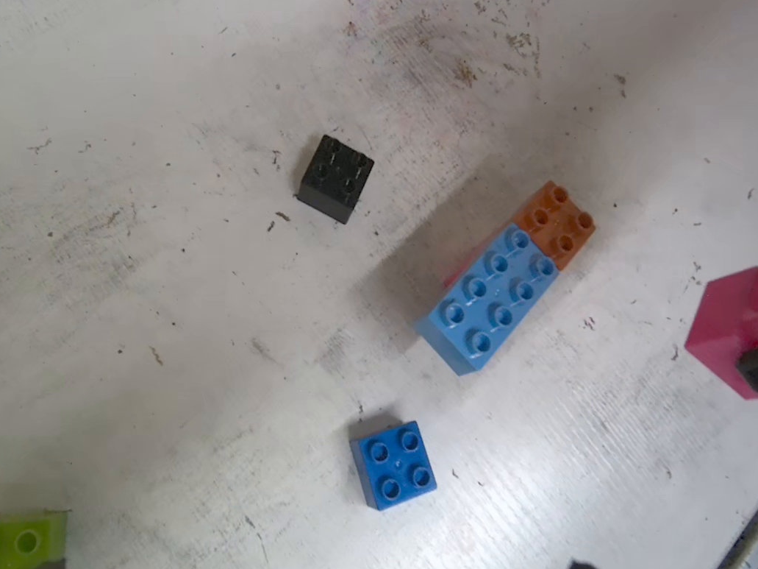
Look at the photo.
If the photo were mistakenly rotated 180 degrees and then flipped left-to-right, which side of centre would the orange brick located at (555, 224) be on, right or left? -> right
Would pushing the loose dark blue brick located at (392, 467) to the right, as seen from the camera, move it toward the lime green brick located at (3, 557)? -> no
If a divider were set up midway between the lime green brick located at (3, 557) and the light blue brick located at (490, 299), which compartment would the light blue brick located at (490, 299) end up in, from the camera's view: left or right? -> right
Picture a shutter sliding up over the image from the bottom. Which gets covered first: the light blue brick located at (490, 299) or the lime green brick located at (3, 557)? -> the lime green brick
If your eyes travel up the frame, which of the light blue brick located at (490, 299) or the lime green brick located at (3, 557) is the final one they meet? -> the light blue brick
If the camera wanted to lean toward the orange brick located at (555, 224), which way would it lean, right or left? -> right
